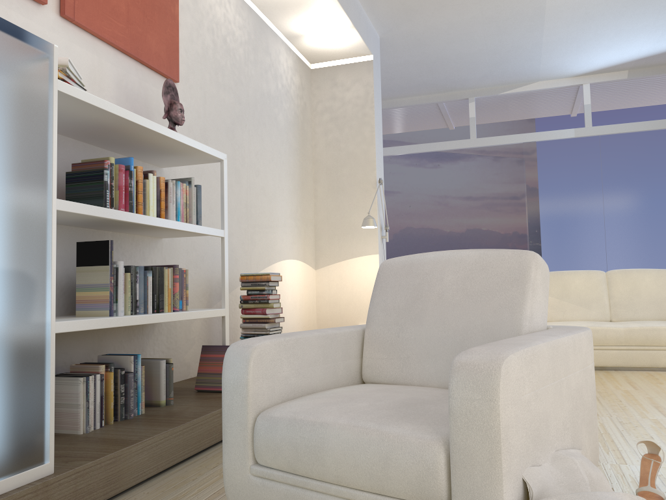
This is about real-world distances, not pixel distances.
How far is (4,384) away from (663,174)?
26.5 ft

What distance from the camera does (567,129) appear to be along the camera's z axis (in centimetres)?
797

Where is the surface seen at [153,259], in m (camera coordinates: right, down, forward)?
(-1.09, 0.06, 3.51)

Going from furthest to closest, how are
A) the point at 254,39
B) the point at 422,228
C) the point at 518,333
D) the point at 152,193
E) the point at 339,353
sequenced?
the point at 422,228 → the point at 254,39 → the point at 152,193 → the point at 339,353 → the point at 518,333

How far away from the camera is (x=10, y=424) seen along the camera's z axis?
1690mm

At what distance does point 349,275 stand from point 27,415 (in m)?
4.53

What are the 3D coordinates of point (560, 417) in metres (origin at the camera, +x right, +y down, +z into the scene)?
(0.61, 0.45, 1.56)

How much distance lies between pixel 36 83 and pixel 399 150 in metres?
7.20

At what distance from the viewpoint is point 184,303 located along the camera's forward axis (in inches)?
122

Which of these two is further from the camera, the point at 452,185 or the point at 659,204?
the point at 452,185

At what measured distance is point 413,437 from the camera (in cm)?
140

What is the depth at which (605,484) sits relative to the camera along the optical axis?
62.1 inches

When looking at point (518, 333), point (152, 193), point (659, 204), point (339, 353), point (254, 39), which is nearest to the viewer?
point (518, 333)

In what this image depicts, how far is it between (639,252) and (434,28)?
405cm

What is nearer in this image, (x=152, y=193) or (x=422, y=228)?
(x=152, y=193)

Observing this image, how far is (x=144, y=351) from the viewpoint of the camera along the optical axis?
338 cm

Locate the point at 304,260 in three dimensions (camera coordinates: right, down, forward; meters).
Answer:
(-0.29, 0.10, 5.96)

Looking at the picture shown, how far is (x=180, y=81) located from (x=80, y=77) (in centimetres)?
140

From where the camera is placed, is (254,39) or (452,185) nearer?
(254,39)

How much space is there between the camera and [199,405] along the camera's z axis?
288cm

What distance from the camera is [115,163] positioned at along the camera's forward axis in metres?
2.75

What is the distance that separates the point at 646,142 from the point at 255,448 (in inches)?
303

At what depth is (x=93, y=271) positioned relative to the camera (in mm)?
2581
